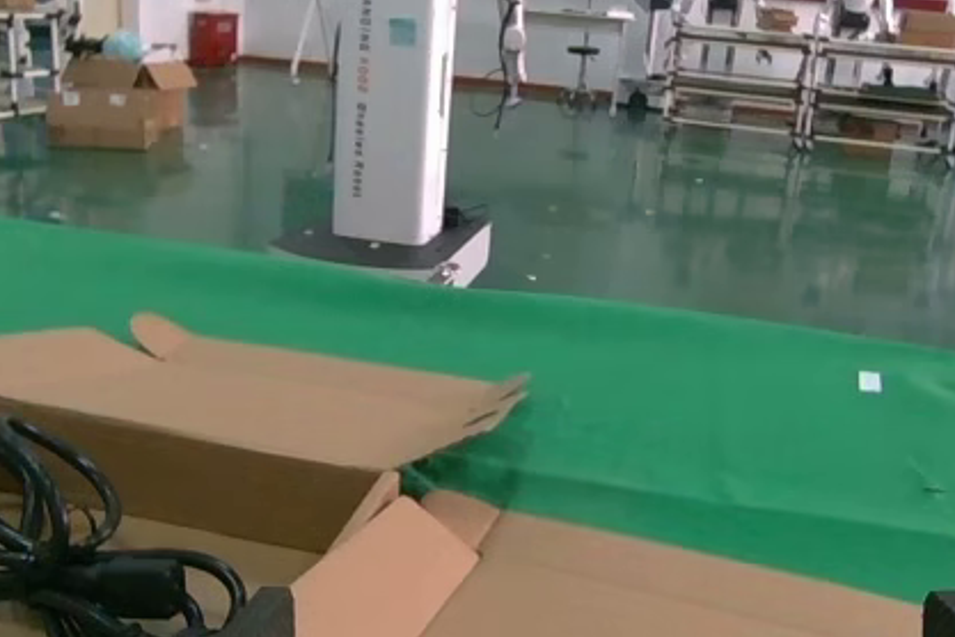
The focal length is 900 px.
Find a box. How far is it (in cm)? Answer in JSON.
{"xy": [115, 106], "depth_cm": 483.1}
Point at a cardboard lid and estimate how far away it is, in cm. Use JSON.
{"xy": [269, 399], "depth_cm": 56.9}
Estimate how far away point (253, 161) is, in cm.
470.2
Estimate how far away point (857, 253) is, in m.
3.849
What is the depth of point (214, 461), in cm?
45.1
